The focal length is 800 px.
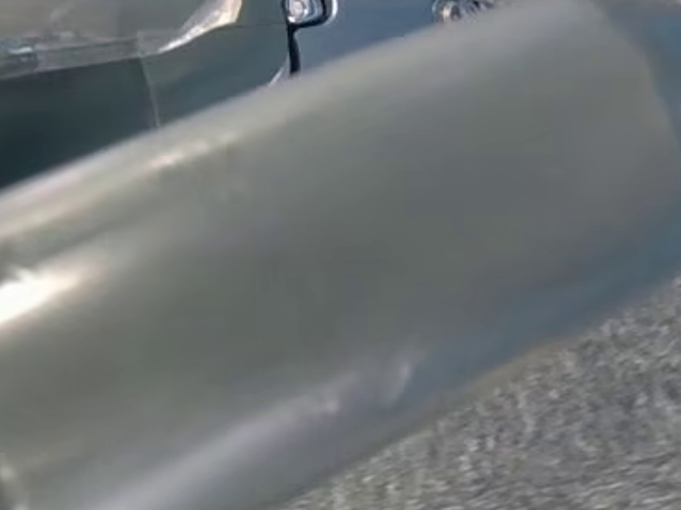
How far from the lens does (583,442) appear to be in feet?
2.087

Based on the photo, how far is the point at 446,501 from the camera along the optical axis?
67.2 cm

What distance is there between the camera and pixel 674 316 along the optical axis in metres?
0.631

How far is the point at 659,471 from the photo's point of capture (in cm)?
60.6

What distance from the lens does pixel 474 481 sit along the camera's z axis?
0.667 meters

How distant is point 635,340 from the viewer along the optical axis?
2.098ft

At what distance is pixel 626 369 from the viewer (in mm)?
636
